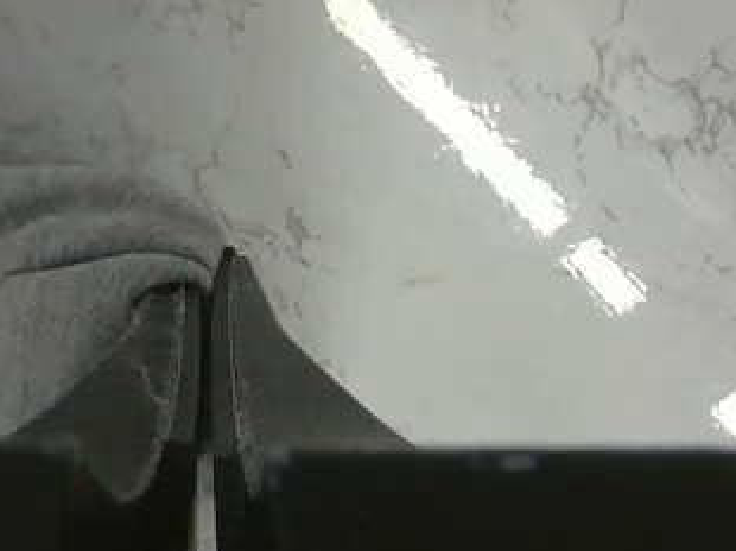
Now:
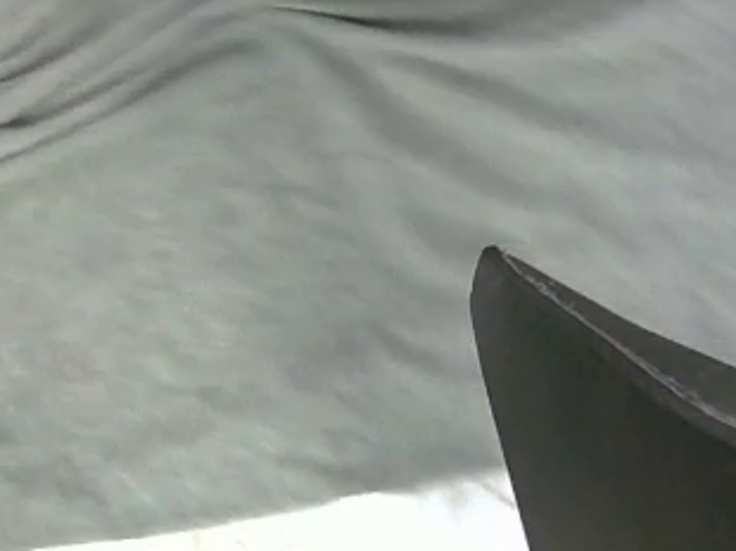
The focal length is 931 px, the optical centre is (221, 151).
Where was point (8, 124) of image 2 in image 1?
out of view
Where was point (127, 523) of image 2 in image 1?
out of view
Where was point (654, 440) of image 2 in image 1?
on the gripper
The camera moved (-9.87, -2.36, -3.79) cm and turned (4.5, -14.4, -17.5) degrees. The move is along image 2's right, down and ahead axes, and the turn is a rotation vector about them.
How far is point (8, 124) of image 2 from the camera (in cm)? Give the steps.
Match in image 1: out of view, so can't triangulate
Depth ≈ 38.7 cm
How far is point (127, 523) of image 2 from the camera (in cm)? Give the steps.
Match in image 1: out of view, so can't triangulate
Depth ≈ 38.7 cm
